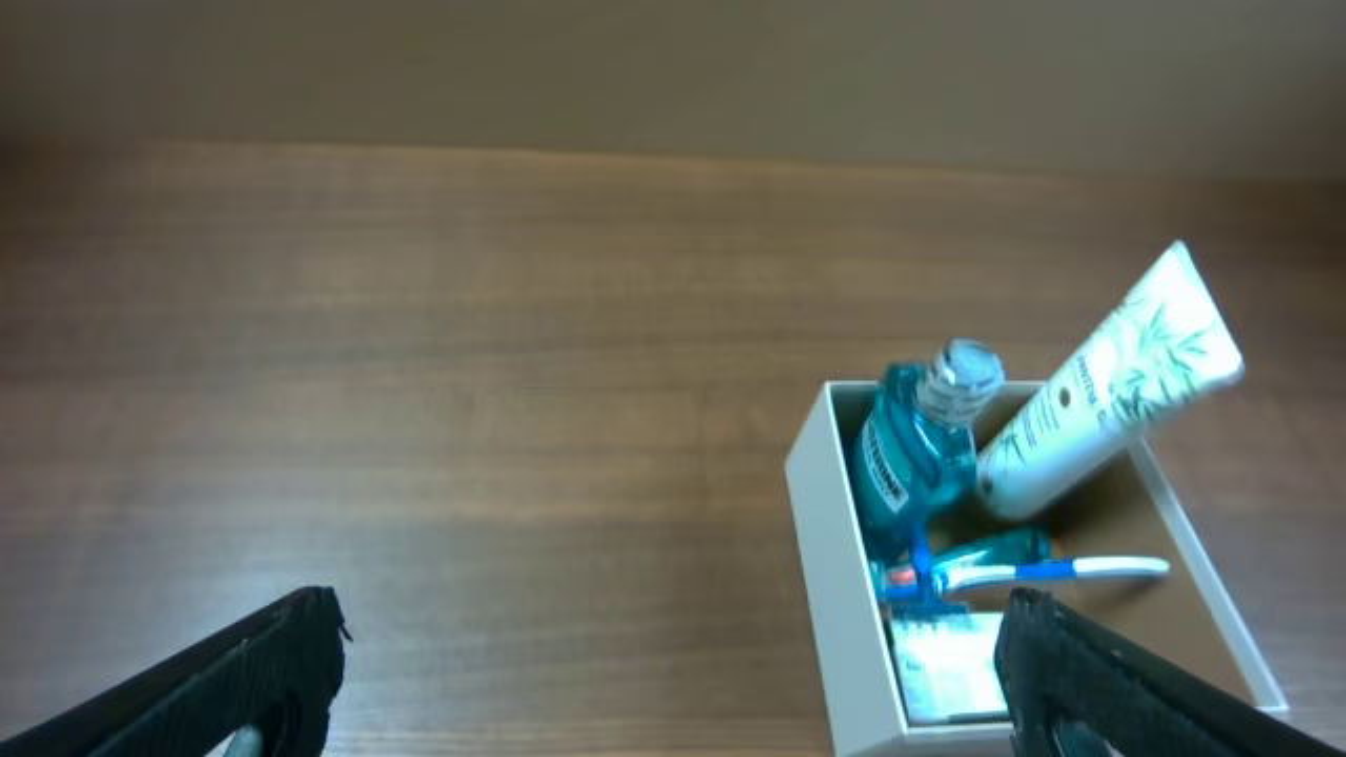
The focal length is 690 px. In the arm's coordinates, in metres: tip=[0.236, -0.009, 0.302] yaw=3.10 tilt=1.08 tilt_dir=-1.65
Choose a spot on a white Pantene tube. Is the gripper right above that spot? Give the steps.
White Pantene tube: at (1161, 356)
Where the gripper would land: below the image
Offset right in the image ≈ 0.238 m
Offset up in the image ≈ 0.166 m
Image right, in the arm's axes = (cos(yaw), sin(yaw)) = (cos(3.10), sin(3.10)) = (-0.999, 0.042)
Image up, in the arm's axes = (-sin(yaw), cos(yaw)) = (-0.042, -0.999)
Move = offset right × image right + offset up × image up = 0.238 × (-0.999, 0.042) + 0.166 × (-0.042, -0.999) = (-0.245, -0.156) m
New position = tip + move = (0.236, -0.009) + (-0.245, -0.156) = (-0.009, -0.165) m
Length of the move = √((-0.245)² + (-0.156)²) = 0.290 m
Lined up (within 0.02 m)? 0.290 ≥ 0.02, so no
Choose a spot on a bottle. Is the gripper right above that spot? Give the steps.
Bottle: at (913, 455)
Where the gripper would land: below the image
Offset right in the image ≈ 0.139 m
Offset up in the image ≈ 0.143 m
Image right, in the arm's axes = (cos(yaw), sin(yaw)) = (cos(3.10), sin(3.10)) = (-0.999, 0.042)
Image up, in the arm's axes = (-sin(yaw), cos(yaw)) = (-0.042, -0.999)
Move = offset right × image right + offset up × image up = 0.139 × (-0.999, 0.042) + 0.143 × (-0.042, -0.999) = (-0.145, -0.137) m
New position = tip + move = (0.236, -0.009) + (-0.145, -0.137) = (0.091, -0.146) m
Length of the move = √((-0.145)² + (-0.137)²) = 0.199 m
Lined up (within 0.02 m)? 0.199 ≥ 0.02, so no
